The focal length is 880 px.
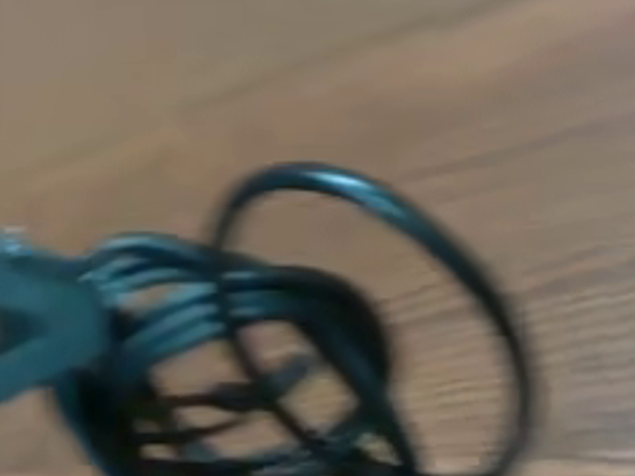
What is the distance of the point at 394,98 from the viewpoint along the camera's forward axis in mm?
663

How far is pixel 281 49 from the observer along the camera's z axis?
29.70 inches

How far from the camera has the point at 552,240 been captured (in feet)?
1.623

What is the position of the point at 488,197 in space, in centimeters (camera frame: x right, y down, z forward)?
(10.3, -2.4, 54.2)

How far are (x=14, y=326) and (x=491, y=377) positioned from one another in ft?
1.024

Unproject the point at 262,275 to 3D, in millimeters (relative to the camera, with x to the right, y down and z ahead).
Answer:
(-13, 9, 200)

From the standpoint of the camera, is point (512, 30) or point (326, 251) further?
point (512, 30)

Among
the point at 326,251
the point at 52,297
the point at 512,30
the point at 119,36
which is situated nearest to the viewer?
the point at 52,297

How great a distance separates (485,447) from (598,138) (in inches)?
7.99

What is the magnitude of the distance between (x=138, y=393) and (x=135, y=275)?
1.21 inches

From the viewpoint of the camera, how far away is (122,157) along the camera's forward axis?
85.3cm

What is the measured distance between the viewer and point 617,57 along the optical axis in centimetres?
55.9

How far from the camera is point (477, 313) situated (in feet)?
1.609

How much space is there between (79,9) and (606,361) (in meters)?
0.557

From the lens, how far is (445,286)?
51.6 cm

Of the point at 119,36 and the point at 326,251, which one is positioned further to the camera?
the point at 119,36

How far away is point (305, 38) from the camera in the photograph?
0.742 metres

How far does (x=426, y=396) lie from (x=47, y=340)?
31.0 centimetres

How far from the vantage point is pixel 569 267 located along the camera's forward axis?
0.477 metres

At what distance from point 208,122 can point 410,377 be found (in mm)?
395

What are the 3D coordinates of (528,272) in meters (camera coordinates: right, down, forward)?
(0.115, 0.019, 0.489)

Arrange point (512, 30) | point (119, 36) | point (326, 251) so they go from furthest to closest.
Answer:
point (119, 36) > point (512, 30) > point (326, 251)
